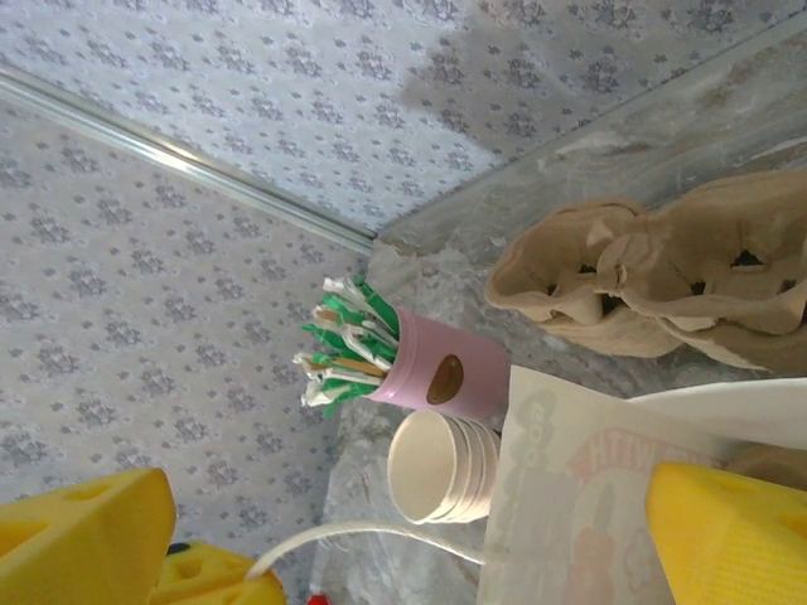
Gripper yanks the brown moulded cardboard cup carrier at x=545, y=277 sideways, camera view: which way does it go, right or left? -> left
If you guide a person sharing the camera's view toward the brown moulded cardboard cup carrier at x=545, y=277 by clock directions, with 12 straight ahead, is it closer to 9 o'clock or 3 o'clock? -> 3 o'clock
